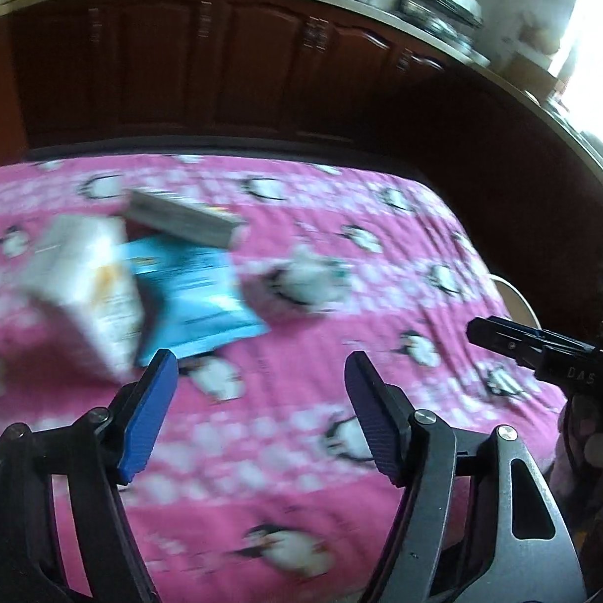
Once the image is turned upside down by a half-turn rotation, is the crumpled wrapper on the right or left of the blue packet located at (196, 301)? -> Left.
If the green-and-white box located at (181, 219) swapped spots with whatever lies at the centre of the frame, would the green-and-white box located at (181, 219) head left or right? -> Right.
Which image half, left or right, should the arm drop a lid in so it is on the other side from the part of the white carton located at (91, 286)? -> Right.
Drawing a vertical line through the blue packet located at (196, 301), how many of the crumpled wrapper and the blue packet located at (196, 301) lie strictly to its left in the picture: none or one? -> None.
